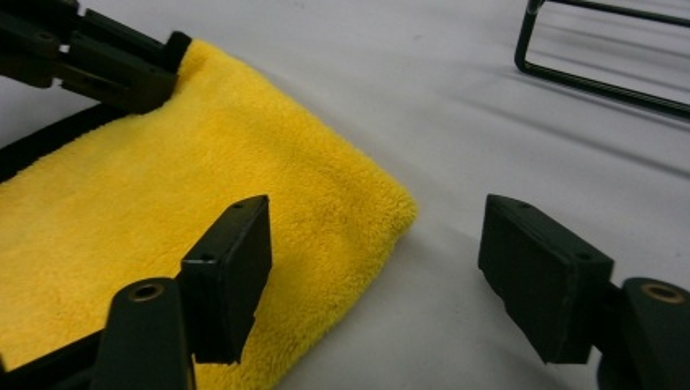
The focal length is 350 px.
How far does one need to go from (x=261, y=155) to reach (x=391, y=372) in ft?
0.309

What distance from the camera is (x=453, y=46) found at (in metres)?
0.166

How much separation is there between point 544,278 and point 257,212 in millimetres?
66

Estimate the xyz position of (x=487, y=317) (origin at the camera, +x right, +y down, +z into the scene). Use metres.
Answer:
(0.044, 0.037, 0.107)

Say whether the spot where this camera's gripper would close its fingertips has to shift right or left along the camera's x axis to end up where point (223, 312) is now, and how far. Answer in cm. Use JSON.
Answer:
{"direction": "left", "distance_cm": 3.2}

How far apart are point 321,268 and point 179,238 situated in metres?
0.049

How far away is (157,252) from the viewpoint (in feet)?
0.384

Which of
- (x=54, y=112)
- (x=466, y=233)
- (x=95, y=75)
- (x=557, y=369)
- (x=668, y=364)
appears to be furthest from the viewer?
(x=54, y=112)

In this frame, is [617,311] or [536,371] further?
[536,371]

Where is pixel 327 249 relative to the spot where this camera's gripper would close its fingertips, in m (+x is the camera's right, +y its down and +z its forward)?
(-0.014, 0.010, 0.010)

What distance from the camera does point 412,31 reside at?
0.176m

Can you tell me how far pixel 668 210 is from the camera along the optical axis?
0.372ft

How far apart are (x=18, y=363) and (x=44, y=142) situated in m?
0.115

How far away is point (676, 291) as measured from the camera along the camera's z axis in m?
0.060

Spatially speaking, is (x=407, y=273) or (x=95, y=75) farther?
(x=95, y=75)

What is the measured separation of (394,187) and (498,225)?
1.79 inches

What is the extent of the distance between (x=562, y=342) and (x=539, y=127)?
9.5 cm

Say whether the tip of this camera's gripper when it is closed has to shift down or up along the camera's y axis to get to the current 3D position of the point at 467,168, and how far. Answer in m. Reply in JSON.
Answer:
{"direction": "up", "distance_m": 0.019}

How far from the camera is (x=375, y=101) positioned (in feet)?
0.516

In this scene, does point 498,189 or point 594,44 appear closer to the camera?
point 498,189

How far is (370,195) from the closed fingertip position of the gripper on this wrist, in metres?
0.016

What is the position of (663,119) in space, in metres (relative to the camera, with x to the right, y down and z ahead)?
(0.118, -0.028, 0.130)

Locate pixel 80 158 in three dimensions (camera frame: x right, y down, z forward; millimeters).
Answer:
(-120, -17, 160)

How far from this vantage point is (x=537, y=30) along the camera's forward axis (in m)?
0.162

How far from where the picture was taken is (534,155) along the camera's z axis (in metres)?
0.131

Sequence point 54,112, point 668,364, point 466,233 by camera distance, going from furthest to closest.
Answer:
point 54,112
point 466,233
point 668,364

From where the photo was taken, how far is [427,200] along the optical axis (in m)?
0.129
